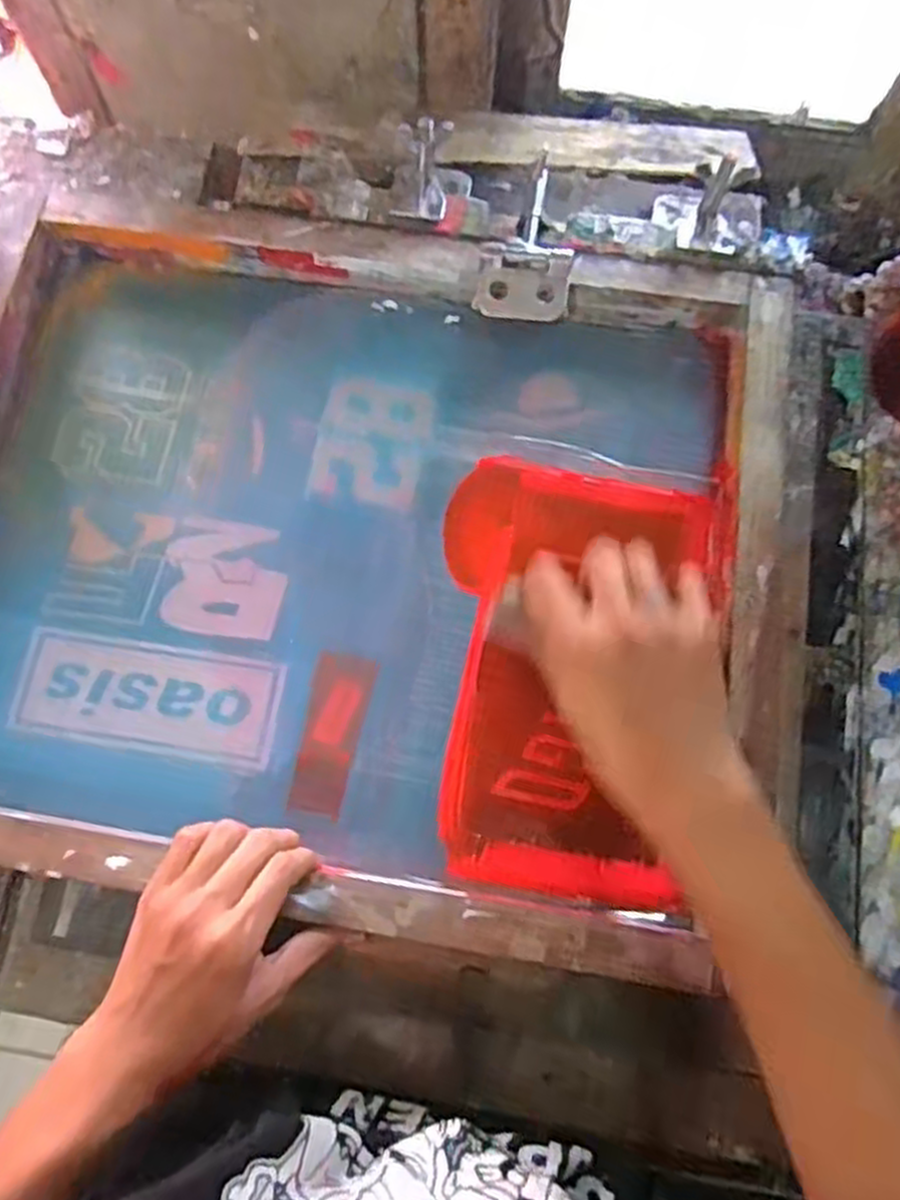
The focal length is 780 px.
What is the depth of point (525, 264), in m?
0.520
